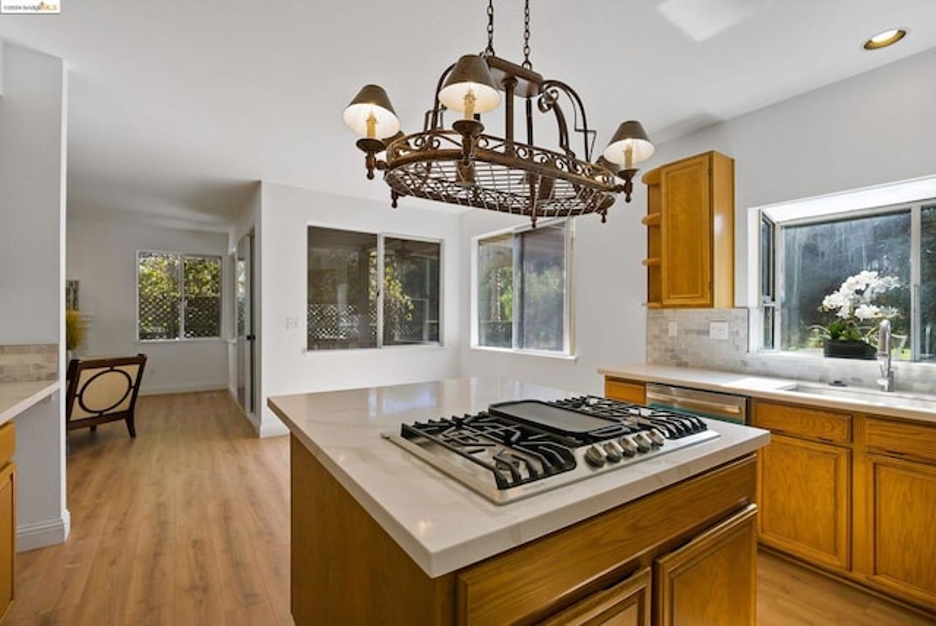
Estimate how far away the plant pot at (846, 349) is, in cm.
243.8
